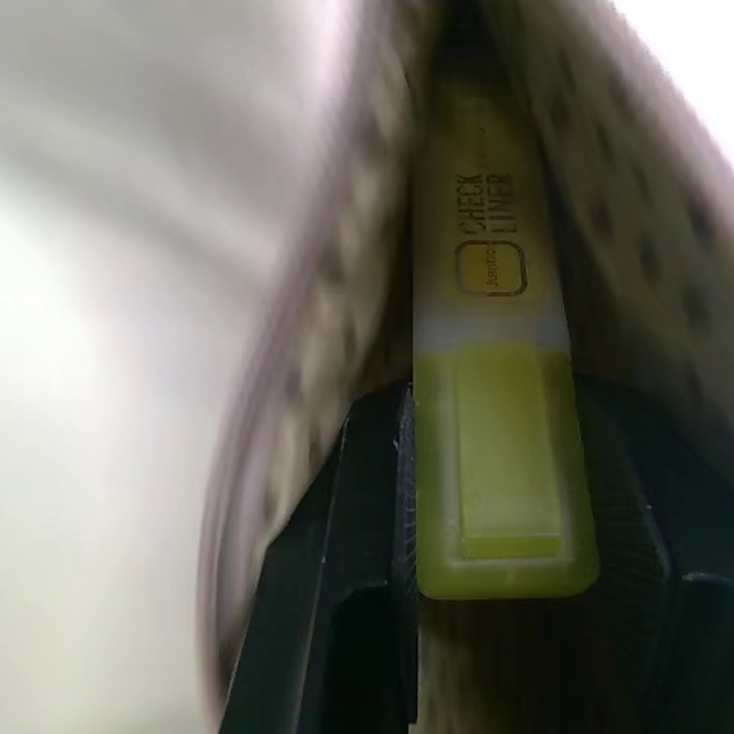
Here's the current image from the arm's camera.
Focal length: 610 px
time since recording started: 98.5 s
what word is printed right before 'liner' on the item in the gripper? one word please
check
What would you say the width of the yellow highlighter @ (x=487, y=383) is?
Around 2.2 cm.
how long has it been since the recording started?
98.5 seconds
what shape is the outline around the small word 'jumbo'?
it's a rectangle with rounded corners.
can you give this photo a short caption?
a gripper holds a yellow highlighter by a patterned fabric item.
